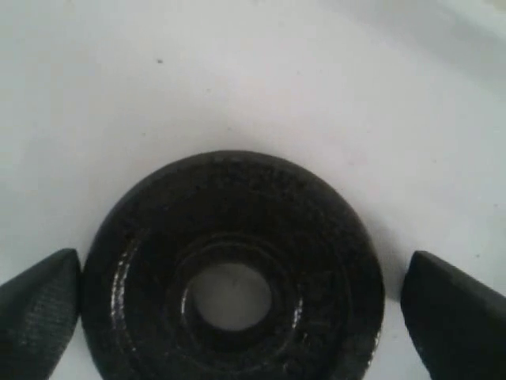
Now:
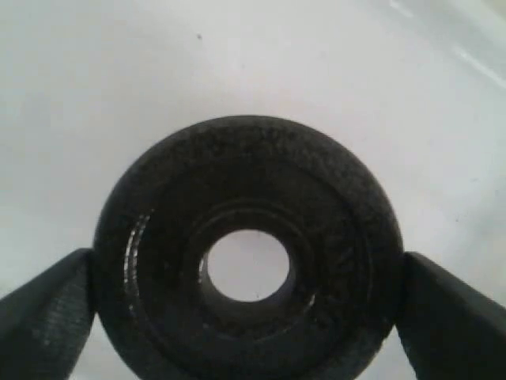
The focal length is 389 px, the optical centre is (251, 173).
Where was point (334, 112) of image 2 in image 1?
[316, 116]
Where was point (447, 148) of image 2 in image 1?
[464, 152]
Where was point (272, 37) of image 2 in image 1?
[233, 33]
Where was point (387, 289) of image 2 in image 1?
moved
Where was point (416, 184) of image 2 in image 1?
[428, 199]
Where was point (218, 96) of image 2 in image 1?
[175, 107]
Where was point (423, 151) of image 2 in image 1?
[433, 158]
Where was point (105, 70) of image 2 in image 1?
[45, 86]
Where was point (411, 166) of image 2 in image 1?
[419, 177]
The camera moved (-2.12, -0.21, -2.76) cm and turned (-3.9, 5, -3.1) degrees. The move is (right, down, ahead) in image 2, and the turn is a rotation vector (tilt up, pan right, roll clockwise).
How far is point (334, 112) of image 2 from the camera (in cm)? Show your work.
Match in image 1: (316, 116)
Lens distortion: small
Without the rotation = (316, 116) rotated by (3.9, -5, 3.1) degrees = (286, 92)
Shift in x = 286 - 334 = -48 px
Pixels from centre = 286 - 251 = 35 px
Depth = (focal length * move right - pixels from centre * move ahead) / shift = (389 * (-2.12) - 35 * (-2.76)) / (-48) = (-824.68 - (-96.6)) / (-48) = -728.08 / (-48) = 15.2 cm
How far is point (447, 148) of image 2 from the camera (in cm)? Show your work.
Match in image 1: (464, 152)
Lens distortion: small
Without the rotation = (464, 152) rotated by (3.9, -5, 3.1) degrees = (424, 137)
Shift in x = 424 - 447 = -23 px
Pixels from centre = 424 - 251 = 173 px
Depth = (focal length * move right - pixels from centre * move ahead) / shift = (389 * (-2.12) - 173 * (-2.76)) / (-23) = (-824.68 - (-477.48)) / (-23) = -347.2 / (-23) = 15.1 cm
